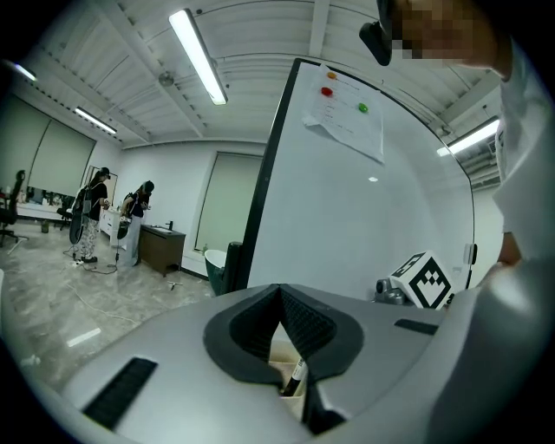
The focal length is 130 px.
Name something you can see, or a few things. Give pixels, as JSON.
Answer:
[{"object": "pale marker box", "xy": [279, 354]}]

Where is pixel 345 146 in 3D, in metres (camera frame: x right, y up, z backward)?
(0.133, 0.146, -0.221)

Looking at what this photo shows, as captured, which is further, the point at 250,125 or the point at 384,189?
the point at 250,125

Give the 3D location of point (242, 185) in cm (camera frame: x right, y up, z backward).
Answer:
(-66.2, 66.9, -233.8)

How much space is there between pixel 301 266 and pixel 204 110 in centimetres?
288.8

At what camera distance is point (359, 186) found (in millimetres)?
218

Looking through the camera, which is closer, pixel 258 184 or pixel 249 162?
pixel 258 184

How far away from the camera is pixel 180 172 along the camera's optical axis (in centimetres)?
227.9

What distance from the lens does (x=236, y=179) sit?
7.684 feet

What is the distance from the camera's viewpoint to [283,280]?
0.648 feet

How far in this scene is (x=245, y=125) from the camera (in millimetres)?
2091

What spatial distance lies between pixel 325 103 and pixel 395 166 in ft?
0.713

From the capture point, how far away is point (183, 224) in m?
2.179

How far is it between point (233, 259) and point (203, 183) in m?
2.617

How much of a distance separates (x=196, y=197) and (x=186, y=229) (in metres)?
0.640

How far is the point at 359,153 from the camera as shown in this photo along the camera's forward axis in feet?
0.732

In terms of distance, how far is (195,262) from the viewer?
2.128m

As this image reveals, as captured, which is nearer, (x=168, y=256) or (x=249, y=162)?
(x=168, y=256)
